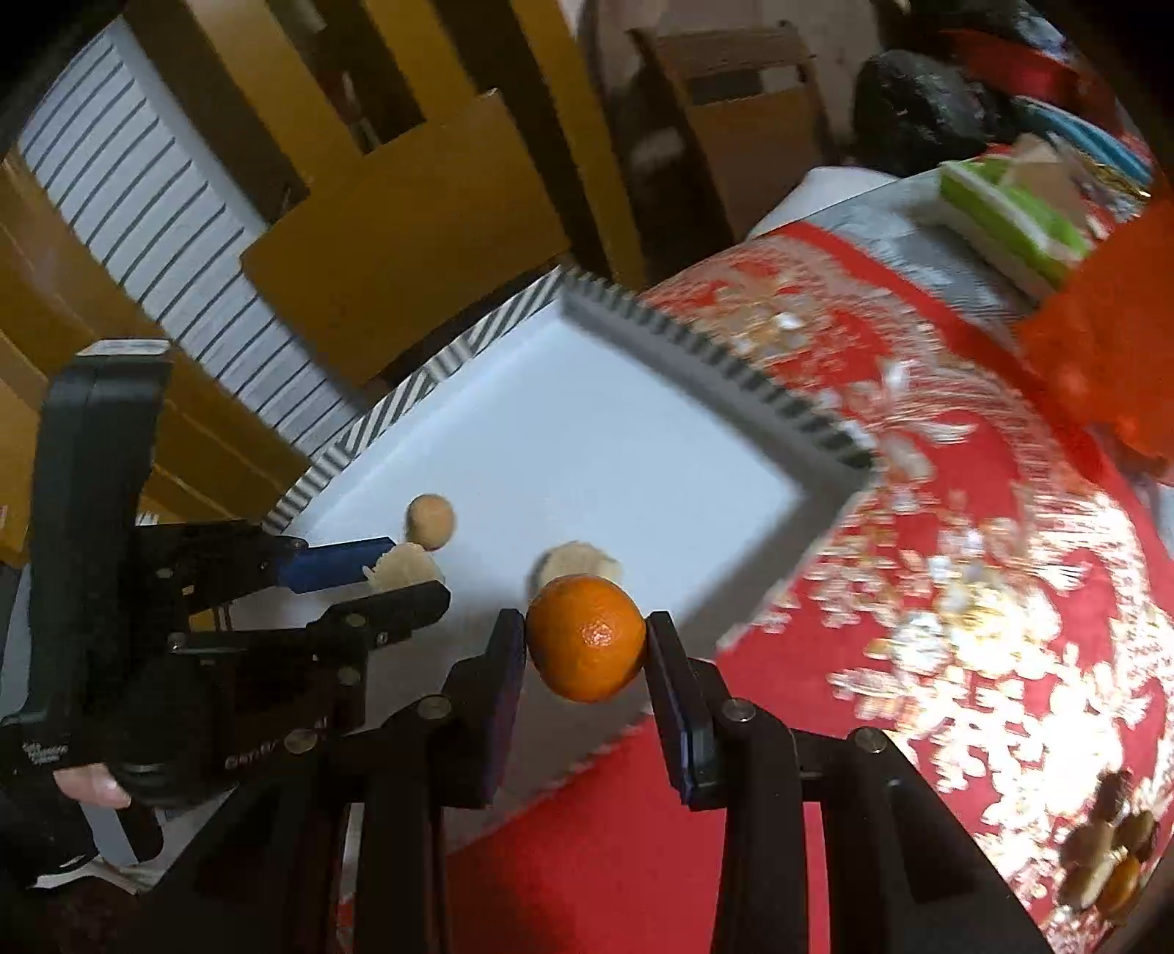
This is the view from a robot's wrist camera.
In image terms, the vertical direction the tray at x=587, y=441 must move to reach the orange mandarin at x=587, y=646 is down.
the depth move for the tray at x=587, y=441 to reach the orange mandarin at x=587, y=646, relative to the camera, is closer
